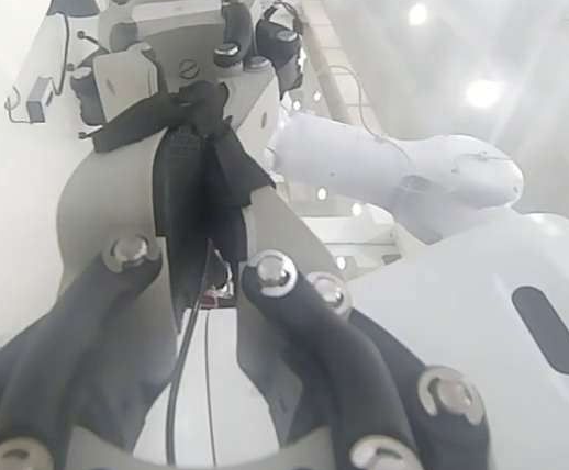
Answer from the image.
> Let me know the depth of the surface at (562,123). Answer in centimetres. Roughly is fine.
442
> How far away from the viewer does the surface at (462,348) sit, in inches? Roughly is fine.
17
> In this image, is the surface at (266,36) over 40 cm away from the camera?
No
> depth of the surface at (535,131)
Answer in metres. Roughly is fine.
4.65
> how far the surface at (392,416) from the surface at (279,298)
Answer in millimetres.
26
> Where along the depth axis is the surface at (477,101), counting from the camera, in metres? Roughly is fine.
5.09
